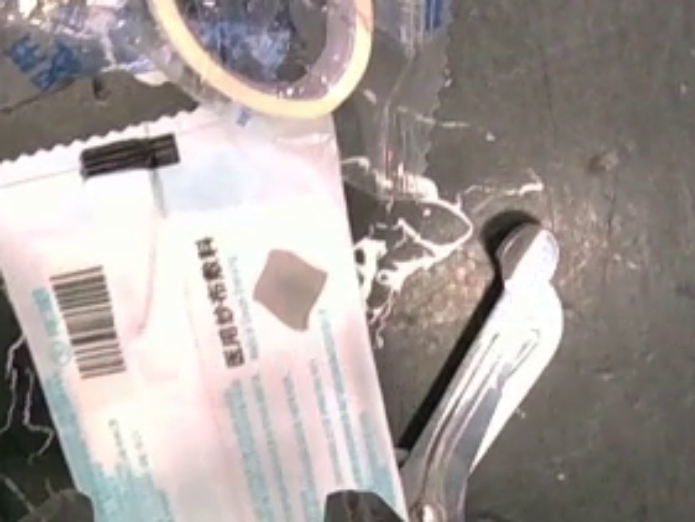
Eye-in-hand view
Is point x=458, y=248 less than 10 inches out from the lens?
Yes.
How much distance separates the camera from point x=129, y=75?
6.2 inches.
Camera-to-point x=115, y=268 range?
6.3 inches.
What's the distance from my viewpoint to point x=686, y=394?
7.0 inches.
